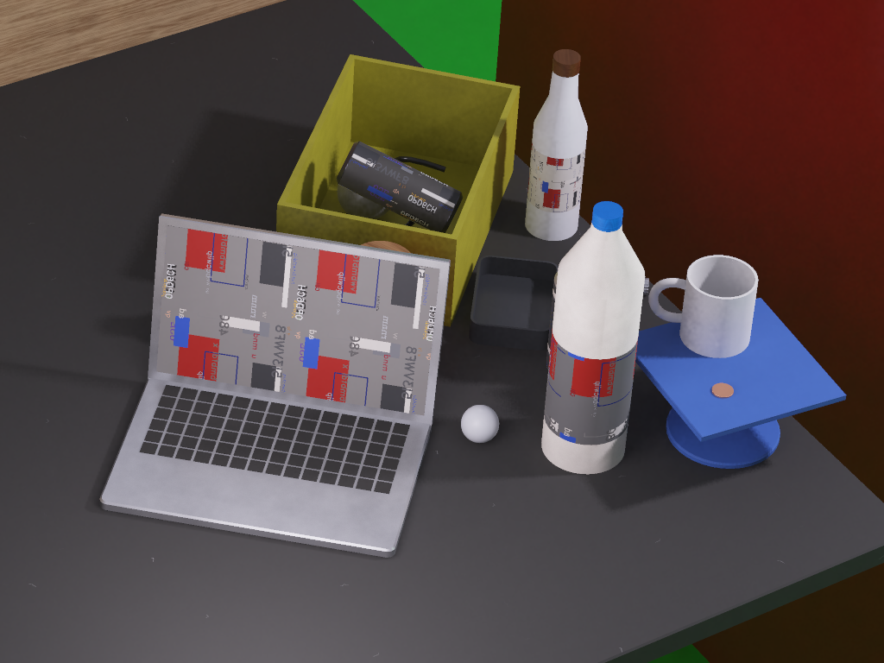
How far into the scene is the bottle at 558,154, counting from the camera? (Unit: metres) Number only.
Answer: 3.88
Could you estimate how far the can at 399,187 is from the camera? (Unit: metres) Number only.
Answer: 3.83
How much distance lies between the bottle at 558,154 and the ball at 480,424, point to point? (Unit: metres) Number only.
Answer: 0.38
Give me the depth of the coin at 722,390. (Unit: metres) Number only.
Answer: 3.62
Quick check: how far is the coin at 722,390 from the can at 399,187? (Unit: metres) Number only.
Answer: 0.45
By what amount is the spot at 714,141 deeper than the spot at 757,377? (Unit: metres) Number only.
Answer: 0.57
